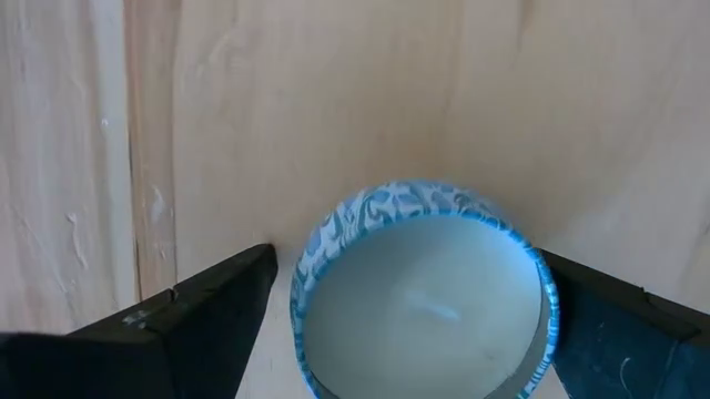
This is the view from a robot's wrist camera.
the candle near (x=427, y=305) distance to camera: 3.4 inches
